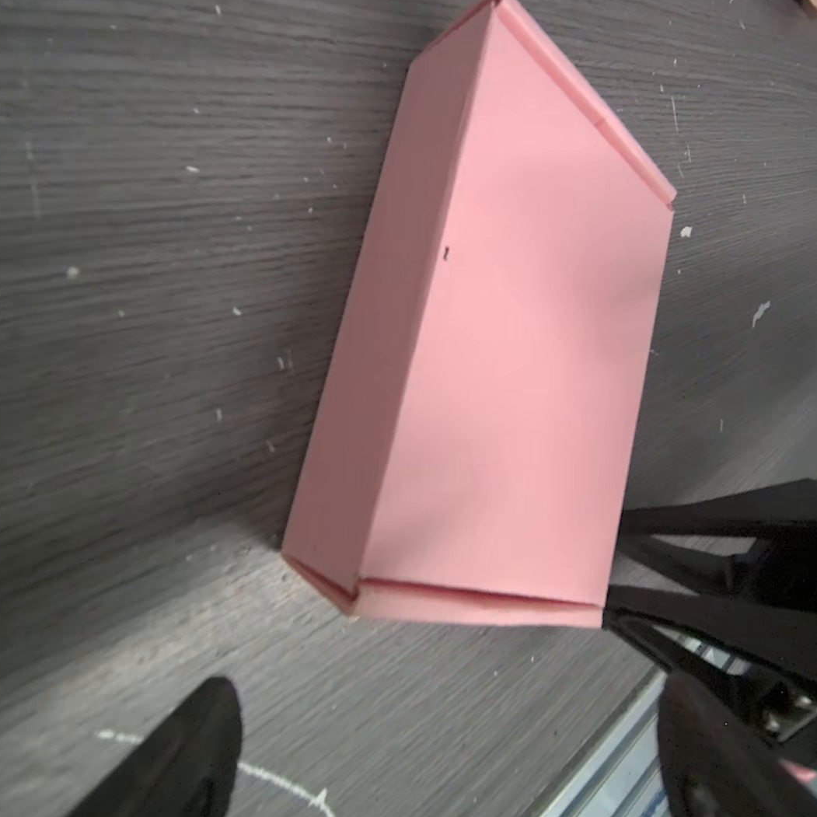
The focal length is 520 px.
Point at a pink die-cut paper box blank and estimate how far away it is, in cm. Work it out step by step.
Position in the image: (462, 480)
Edge pixels: (435, 620), (543, 32)
Size in the image = sqrt((543 - 435)^2 + (620 - 32)^2) = 598 px
Real size ≈ 15.3 cm
Distance = focal length * real size / size in the image = 520 * 15.3 / 598 = 13.3 cm
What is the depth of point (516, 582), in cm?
15.1
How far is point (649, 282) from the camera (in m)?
0.189
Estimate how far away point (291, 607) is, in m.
0.152
